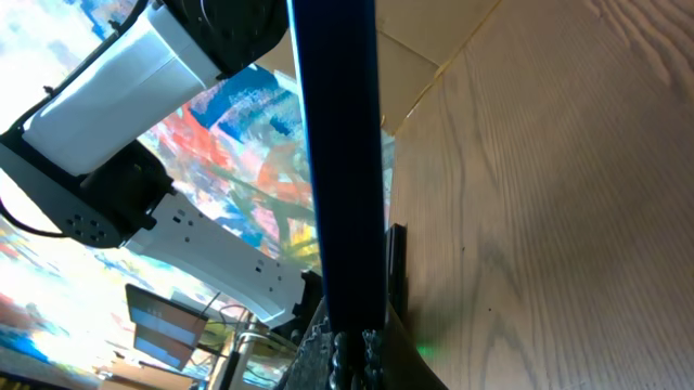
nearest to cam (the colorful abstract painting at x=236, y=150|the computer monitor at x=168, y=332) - The colorful abstract painting
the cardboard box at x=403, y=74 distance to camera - 0.810 metres
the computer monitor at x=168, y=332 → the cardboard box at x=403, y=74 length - 1.741 metres
